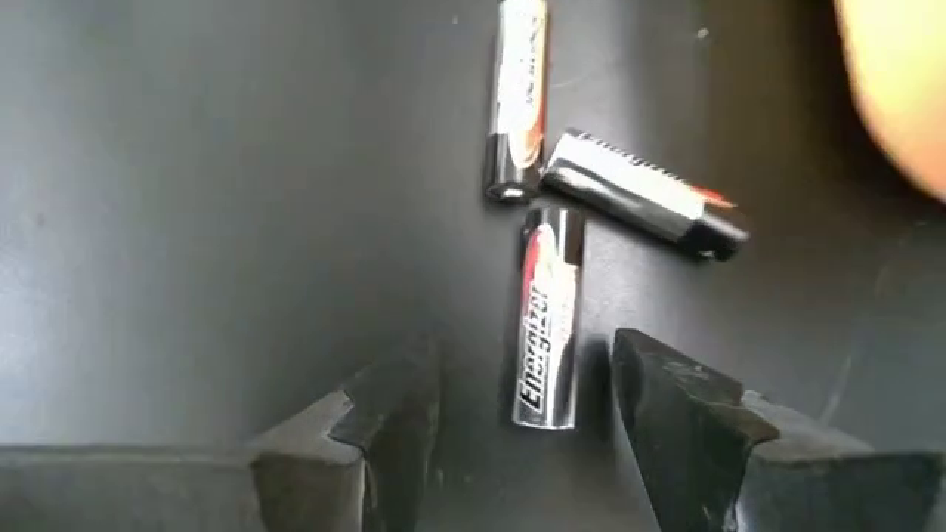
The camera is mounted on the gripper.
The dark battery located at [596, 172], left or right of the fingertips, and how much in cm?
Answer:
1.7 centimeters right
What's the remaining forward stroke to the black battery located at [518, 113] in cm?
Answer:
2.0 centimeters
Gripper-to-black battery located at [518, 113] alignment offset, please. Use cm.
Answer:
0.1 centimeters left, 5.1 centimeters up
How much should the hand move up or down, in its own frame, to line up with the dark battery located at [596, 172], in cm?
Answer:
3.8 centimeters up
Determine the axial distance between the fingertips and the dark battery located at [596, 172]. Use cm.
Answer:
1.4 centimeters
